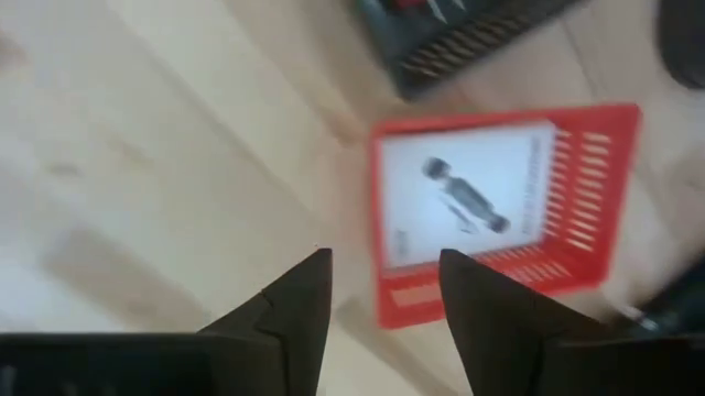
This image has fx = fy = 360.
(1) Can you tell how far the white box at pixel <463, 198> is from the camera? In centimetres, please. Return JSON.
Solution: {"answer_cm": 24.2}
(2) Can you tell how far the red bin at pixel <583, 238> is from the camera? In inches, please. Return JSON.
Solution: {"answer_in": 9.2}
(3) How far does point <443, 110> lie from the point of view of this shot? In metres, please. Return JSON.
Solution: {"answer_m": 0.225}
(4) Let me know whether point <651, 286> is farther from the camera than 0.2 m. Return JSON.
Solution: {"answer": true}
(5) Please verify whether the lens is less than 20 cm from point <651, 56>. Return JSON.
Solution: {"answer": false}
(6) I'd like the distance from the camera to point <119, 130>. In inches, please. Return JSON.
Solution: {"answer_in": 7.3}
